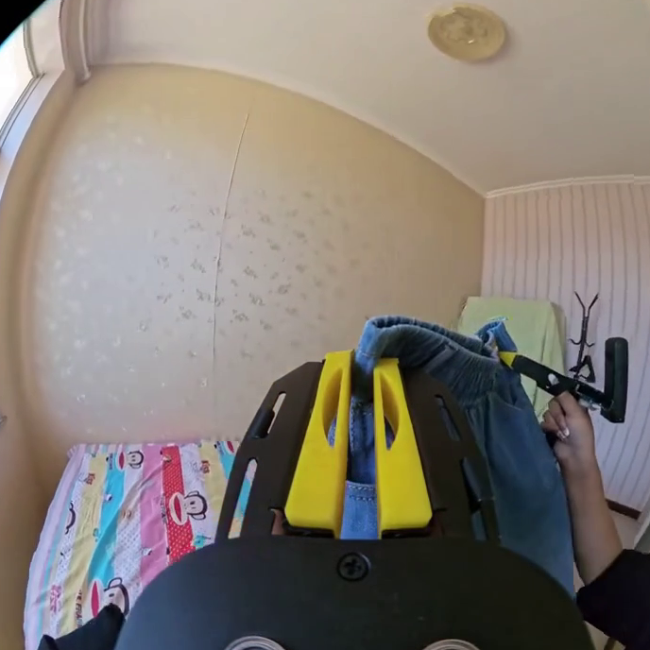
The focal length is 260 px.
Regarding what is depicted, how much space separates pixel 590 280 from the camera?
163.8 centimetres

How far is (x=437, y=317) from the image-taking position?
2441mm

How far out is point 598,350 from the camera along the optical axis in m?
1.487

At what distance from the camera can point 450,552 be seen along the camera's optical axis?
0.039 meters

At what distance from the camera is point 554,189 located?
1994 mm

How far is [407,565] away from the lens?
39 millimetres

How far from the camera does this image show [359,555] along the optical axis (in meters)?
0.043

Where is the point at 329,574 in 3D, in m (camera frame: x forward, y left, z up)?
(0.039, 0.001, -0.050)

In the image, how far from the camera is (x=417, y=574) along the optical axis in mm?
36

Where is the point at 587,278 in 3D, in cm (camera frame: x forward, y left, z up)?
(166.2, -235.4, 53.3)

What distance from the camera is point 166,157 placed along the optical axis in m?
1.355
